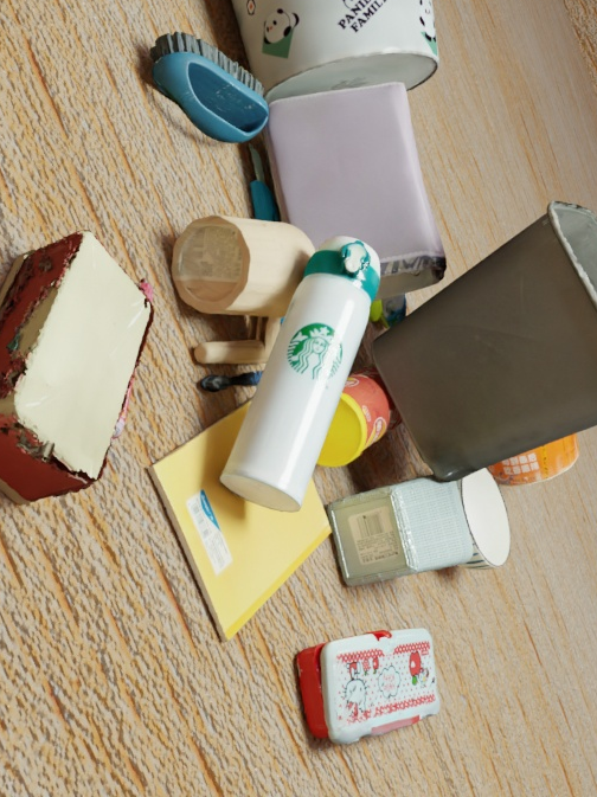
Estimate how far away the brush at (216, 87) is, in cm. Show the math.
Edge pixels: (158, 38), (257, 134)
Physical size parallel to the image plane: about 12.4 cm
Apparent size = sqrt((257 - 158)^2 + (134 - 38)^2) = 138 px
Focal length: about 1090 px
Distance = focal length * physical size / apparent size = 1090 * 12.4 / 138 = 97.9 cm
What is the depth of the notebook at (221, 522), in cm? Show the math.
Edge pixels: (177, 447), (275, 592)
Physical size parallel to the image plane: about 14.2 cm
Apparent size = sqrt((275 - 177)^2 + (592 - 447)^2) = 175 px
Distance = focal length * physical size / apparent size = 1090 * 14.2 / 175 = 88.4 cm
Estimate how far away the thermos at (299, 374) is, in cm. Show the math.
Edge pixels: (360, 240), (256, 504)
Physical size parallel to the image plane: about 22.5 cm
Apparent size = sqrt((360 - 256)^2 + (504 - 240)^2) = 284 px
Distance = focal length * physical size / apparent size = 1090 * 22.5 / 284 = 86.4 cm
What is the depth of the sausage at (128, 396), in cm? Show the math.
Edge pixels: (147, 279), (119, 436)
Physical size parallel to the image plane: about 11.6 cm
Apparent size = sqrt((147 - 119)^2 + (436 - 279)^2) = 159 px
Distance = focal length * physical size / apparent size = 1090 * 11.6 / 159 = 79.5 cm
